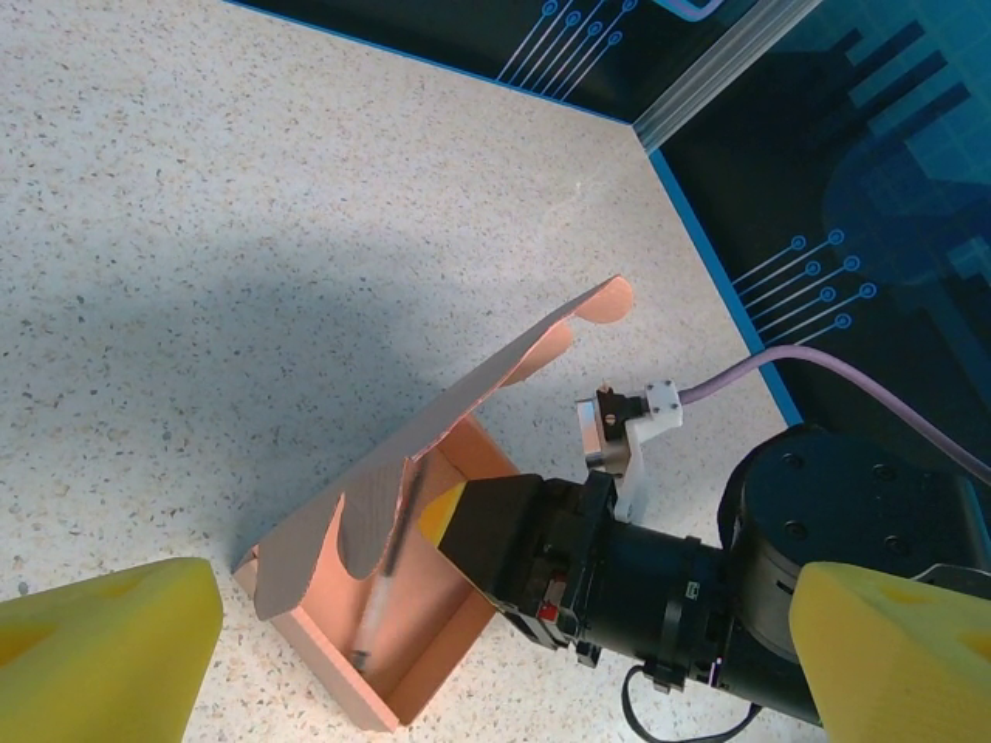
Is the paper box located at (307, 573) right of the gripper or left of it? left
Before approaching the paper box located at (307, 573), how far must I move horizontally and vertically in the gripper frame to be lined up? left: 0.065m and down: 0.077m
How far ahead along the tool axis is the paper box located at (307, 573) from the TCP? roughly 0.077m
